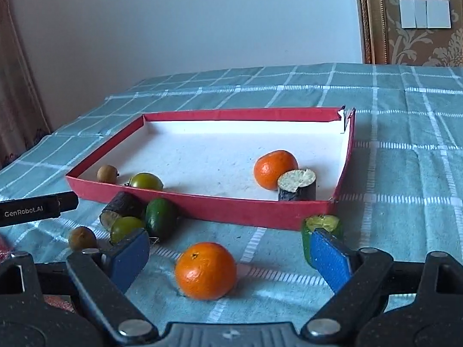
Moving the green fruit near column 148, row 181 away from the photo's centre by pushing: which side is the pusher on, right or left?
(1) left
(2) right
(2) right
If a function returns true when its first argument is nearer the camera, does `check(the orange near column 206, row 270, the green fruit near column 148, row 181)` return true?
(1) yes
(2) no
(1) yes
If a depth cutoff kept only the closer of the green fruit near column 148, row 181 and the orange near column 206, row 270, would the green fruit near column 148, row 181 be kept?
(1) no
(2) yes
(1) no
For a person standing where the camera is and facing the same way, which hand, left or right, is farther from the green fruit near column 148, row 181?
(1) right
(2) left
(1) right
